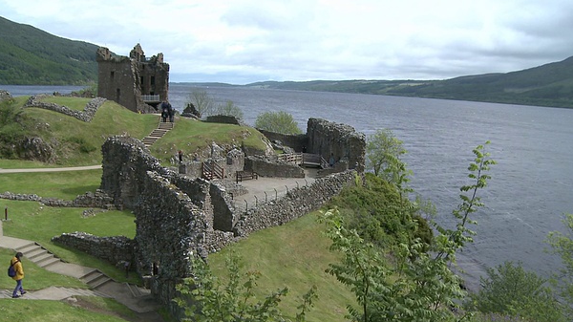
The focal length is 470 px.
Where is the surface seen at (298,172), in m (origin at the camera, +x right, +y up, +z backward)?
(1.19, -1.14, -47.38)

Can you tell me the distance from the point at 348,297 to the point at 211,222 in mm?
8222

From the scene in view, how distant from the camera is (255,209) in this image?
28861 mm

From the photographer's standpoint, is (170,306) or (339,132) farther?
(339,132)

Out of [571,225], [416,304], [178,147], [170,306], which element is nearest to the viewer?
[416,304]

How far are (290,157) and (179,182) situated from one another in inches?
1103

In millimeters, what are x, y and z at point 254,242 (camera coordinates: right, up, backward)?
(-1840, -4664, -27252)

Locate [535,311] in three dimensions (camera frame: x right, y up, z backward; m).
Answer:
(15.68, -9.45, -30.24)

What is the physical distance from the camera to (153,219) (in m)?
22.8

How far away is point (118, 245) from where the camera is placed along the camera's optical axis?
80.3ft

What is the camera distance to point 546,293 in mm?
36101

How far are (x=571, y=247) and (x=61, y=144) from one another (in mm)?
45948

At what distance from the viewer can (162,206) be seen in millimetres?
22133

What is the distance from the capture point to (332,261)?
94.6 feet

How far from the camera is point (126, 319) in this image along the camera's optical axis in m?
18.1

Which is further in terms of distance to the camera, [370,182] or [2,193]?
[370,182]

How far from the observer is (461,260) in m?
47.8

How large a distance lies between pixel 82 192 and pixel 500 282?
3207 cm

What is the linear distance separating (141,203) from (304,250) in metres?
10.2

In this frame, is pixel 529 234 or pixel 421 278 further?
pixel 529 234

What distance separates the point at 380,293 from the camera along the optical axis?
10.4 m

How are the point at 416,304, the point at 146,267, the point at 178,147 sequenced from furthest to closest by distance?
the point at 178,147, the point at 146,267, the point at 416,304

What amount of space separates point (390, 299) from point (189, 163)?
33.7 meters
